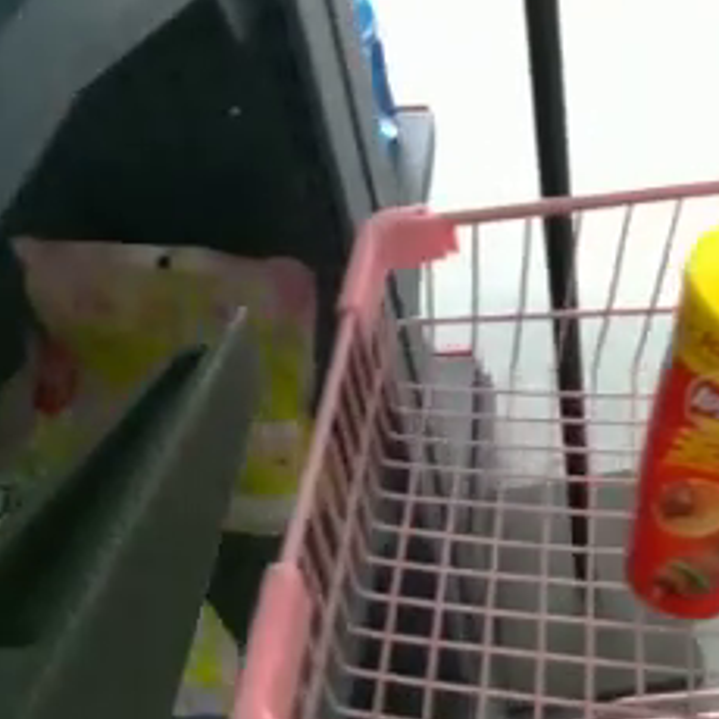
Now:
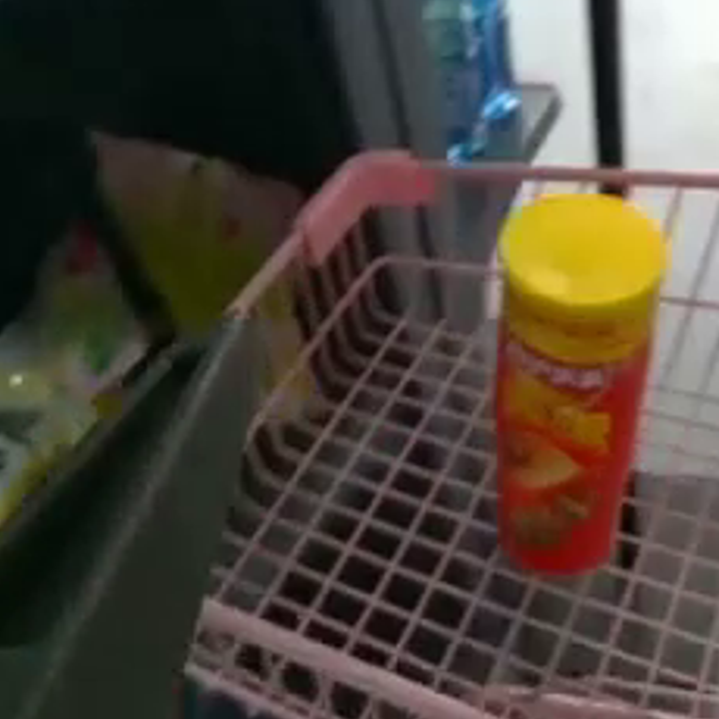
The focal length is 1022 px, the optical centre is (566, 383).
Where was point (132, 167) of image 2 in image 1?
[74, 273]
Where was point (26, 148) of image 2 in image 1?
out of view
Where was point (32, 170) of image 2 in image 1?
out of view
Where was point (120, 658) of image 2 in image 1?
on the gripper
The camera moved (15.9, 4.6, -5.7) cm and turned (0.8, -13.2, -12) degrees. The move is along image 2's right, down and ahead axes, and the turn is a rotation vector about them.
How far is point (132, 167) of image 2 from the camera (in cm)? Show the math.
Same point in image 1: (74, 273)
Lens distortion: small
Corrected for the turn = (74, 273) rotated by (-0.8, 13.2, 12) degrees = (367, 226)
Parallax in x = 367 - 132 = 235 px
Pixels from centre = 367 - 566 = -199 px
Depth = (focal length * move right - pixels from centre * move ahead) / parallax = (1022 * 15.9 - (-199) * (-5.7)) / 235 = (16249.8 - 1134.3) / 235 = 15115.5 / 235 = 64.3 cm
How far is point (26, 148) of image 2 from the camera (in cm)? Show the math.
Same point in image 1: out of view, so can't triangulate
Estimated depth: about 70.4 cm
